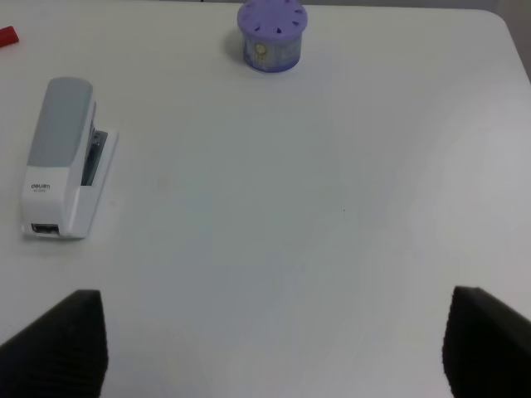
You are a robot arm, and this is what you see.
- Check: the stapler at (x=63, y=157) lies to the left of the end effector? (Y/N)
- Y
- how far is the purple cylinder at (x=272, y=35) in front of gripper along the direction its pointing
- approximately 44 centimeters
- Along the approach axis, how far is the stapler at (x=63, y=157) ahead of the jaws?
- approximately 29 centimeters
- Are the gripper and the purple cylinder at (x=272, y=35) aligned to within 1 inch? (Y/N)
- N
